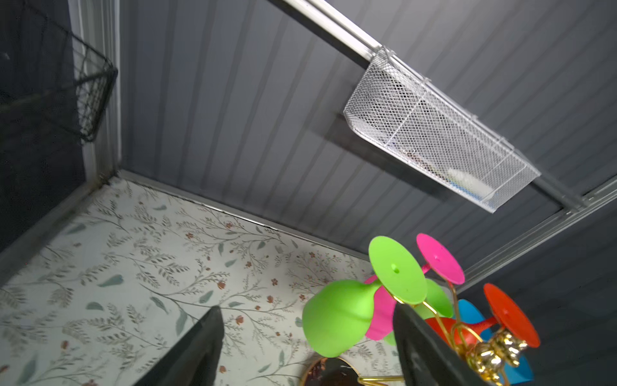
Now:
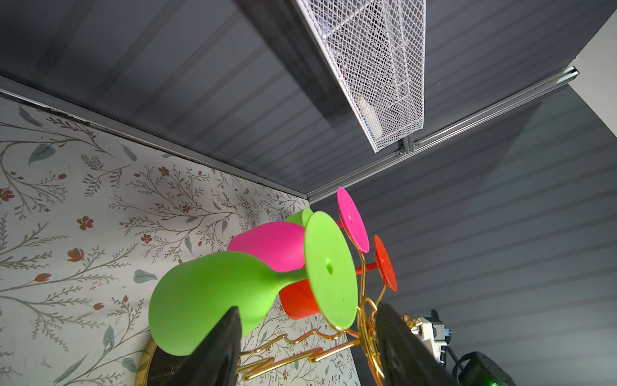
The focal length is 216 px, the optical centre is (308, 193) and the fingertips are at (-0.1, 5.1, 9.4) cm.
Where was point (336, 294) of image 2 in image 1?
[399, 284]
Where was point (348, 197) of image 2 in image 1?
[432, 240]
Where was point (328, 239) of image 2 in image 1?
[393, 252]
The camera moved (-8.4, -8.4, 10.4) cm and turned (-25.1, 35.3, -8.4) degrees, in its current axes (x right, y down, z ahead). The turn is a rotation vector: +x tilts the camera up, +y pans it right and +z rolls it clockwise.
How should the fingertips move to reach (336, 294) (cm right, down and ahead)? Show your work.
Match in image 1: (399, 284)
Lens distortion: small
Corrected for the turn = (399, 284) rotated by (25.1, -35.3, 8.4) degrees = (251, 182)
Parallax in y = 182 - 294 = -112 px
Pixels from centre = 182 - 193 = -11 px
Depth = (focal length · move down - pixels from centre · move ahead) / parallax = (216 · (-8.4) - (-11) · 10.4) / (-112) = (-1814.4 - (-114.4)) / (-112) = -1700 / (-112) = 15.2 cm
Right of the camera ≈ 2.0 cm
Down from the camera ≈ 6.6 cm
Offset = (right, down, depth) - fingertips = (2.0, 6.6, 15.2) - (-0.1, 5.1, 9.4) = (2.1, 1.5, 5.8) cm
Between the fingers? no
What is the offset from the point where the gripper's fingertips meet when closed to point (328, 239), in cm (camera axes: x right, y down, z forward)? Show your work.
Match in image 1: (393, 252)
Lens distortion: small
Corrected for the turn = (393, 252) rotated by (25.1, -35.3, 8.4) degrees = (251, 154)
Parallax in y = 154 - 239 = -85 px
Pixels from centre = 154 - 193 = -39 px
Depth = (focal length · move down - pixels from centre · move ahead) / parallax = (216 · (-8.4) - (-39) · 10.4) / (-85) = (-1814.4 - (-405.6)) / (-85) = -1408.8 / (-85) = 16.6 cm
Right of the camera ≈ 1.5 cm
Down from the camera ≈ 3.3 cm
Offset = (right, down, depth) - fingertips = (1.5, 3.3, 16.6) - (-0.1, 5.1, 9.4) = (1.6, -1.8, 7.2) cm
Between the fingers? no
